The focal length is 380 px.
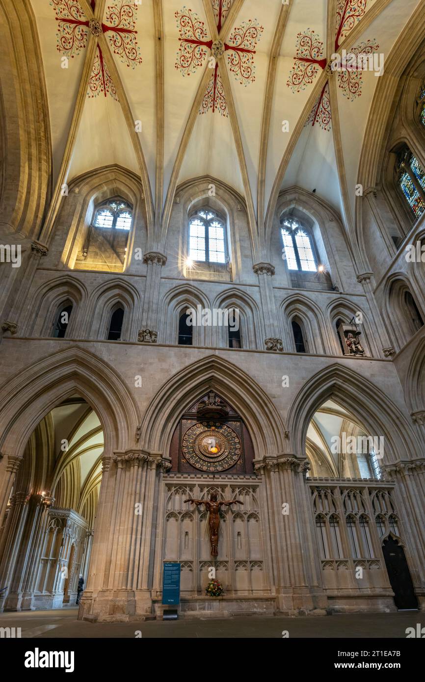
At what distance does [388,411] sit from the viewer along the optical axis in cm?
1108

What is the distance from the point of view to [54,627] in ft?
20.3

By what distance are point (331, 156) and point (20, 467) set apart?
17.1 metres

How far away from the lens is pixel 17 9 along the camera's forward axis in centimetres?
1152

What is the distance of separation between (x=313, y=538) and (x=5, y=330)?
32.3 ft

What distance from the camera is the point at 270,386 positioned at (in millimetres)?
10969

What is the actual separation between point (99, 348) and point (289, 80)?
12.3 m

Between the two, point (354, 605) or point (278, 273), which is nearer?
point (354, 605)

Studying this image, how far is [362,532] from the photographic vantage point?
9789 millimetres

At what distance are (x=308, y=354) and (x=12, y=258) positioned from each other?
375 inches

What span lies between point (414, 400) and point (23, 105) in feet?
50.9

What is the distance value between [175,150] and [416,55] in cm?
919

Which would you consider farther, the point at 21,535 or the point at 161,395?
the point at 21,535

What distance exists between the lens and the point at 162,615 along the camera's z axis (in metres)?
7.82

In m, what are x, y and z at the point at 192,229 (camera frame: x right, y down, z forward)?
(-0.85, -4.67, 15.77)

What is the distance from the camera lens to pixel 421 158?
12484 mm

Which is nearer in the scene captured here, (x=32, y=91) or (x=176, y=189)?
(x=32, y=91)

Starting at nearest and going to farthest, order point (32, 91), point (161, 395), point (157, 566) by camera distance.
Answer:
1. point (157, 566)
2. point (161, 395)
3. point (32, 91)

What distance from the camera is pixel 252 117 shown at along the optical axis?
586 inches

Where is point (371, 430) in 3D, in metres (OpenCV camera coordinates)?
(4.70, 2.63, 11.13)

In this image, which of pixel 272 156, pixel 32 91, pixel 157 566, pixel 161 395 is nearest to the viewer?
pixel 157 566

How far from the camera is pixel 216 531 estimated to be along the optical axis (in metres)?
9.02

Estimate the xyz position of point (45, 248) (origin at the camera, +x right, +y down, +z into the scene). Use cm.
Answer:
(-562, -312, 1272)
